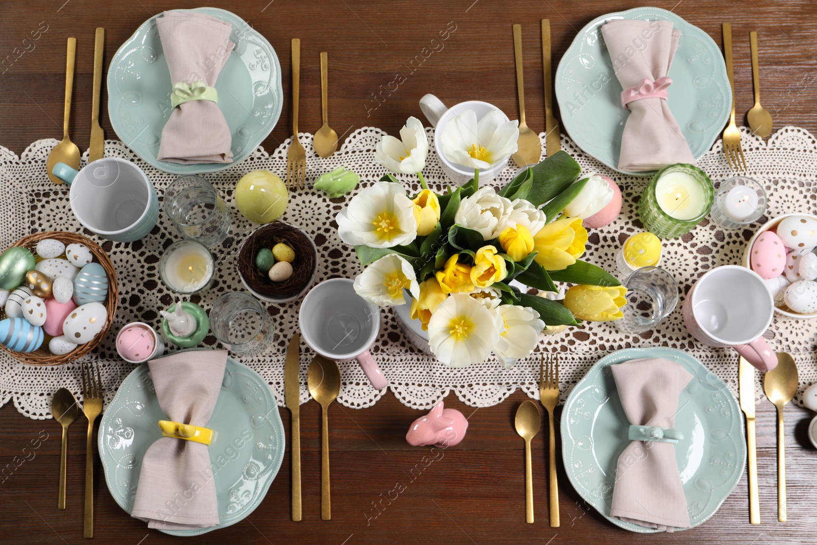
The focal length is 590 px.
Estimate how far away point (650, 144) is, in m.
0.74
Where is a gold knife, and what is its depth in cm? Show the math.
Location: (295, 410)
Opposite edges: (293, 335), (296, 520)
Size in pixels = sqrt((296 - 293)^2 + (520 - 335)^2) = 185 px
True size: about 22.6 cm
Distance = focal length * true size / size in pixels = 590 * 22.6 / 185 = 72.1 cm
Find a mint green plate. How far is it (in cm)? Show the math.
Location: (228, 448)
Opposite edges: (99, 434), (284, 446)
Size in pixels = sqrt((284 - 99)^2 + (446 - 434)^2) = 185 px
True size: about 22.3 cm
Distance = focal length * true size / size in pixels = 590 * 22.3 / 185 = 71.1 cm
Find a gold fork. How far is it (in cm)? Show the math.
Location: (551, 404)
Opposite edges: (549, 354), (555, 527)
Size in pixels = sqrt((555 - 549)^2 + (527 - 354)^2) = 173 px
True size: about 21.3 cm
Distance = focal length * true size / size in pixels = 590 * 21.3 / 173 = 72.6 cm
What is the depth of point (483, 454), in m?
0.73
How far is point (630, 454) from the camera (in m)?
0.70
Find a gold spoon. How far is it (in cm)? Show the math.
Location: (779, 398)
Opposite edges: (779, 520), (781, 352)
Size in pixels = sqrt((781 - 779)^2 + (520 - 352)^2) = 168 px
True size: about 20.8 cm
Distance = focal length * true size / size in pixels = 590 * 20.8 / 168 = 73.0 cm
